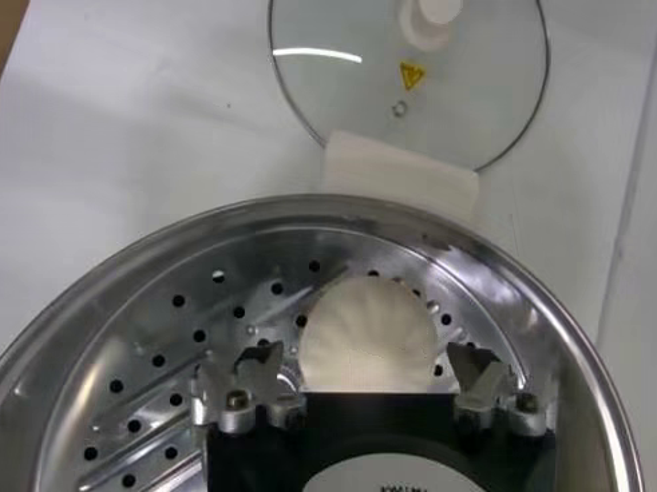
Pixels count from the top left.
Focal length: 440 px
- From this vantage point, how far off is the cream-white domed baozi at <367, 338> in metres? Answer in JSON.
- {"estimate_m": 0.232}
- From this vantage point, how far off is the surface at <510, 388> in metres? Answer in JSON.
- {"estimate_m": 0.164}
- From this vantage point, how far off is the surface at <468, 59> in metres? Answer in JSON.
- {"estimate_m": 0.442}
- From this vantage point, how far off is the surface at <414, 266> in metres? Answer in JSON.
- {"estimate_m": 0.246}
